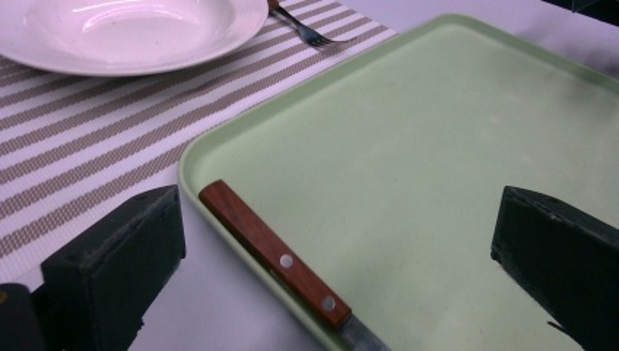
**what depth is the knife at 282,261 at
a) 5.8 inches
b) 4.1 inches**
a) 5.8 inches

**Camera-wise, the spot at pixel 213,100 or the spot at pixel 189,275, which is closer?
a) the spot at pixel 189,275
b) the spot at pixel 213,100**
a) the spot at pixel 189,275

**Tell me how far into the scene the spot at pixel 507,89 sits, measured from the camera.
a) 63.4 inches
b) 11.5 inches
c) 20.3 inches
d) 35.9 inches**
b) 11.5 inches

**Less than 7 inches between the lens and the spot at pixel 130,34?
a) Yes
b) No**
b) No

